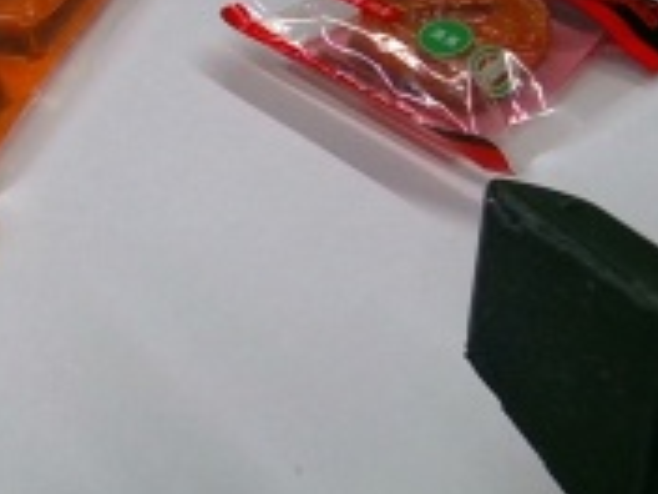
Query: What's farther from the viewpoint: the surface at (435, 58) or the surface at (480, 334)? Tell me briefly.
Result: It's the surface at (435, 58).
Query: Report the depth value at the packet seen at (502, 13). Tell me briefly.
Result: That's 27.6 centimetres.
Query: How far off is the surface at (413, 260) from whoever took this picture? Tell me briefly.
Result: Close to 23.3 centimetres.
